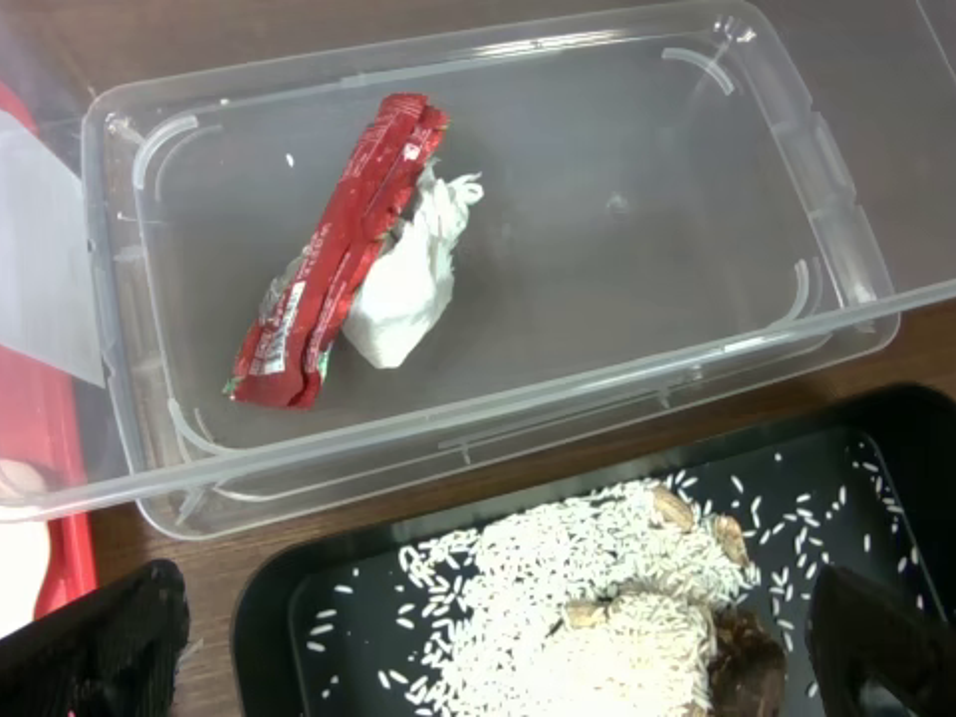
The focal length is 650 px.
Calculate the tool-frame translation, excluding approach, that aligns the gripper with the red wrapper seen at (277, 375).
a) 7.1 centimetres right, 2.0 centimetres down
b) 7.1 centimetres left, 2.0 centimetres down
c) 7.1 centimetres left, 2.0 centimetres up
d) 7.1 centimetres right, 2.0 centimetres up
b
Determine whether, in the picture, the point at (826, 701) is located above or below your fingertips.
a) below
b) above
a
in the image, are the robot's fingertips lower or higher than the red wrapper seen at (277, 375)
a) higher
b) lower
b
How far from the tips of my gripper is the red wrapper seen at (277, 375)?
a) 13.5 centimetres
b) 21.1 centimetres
a
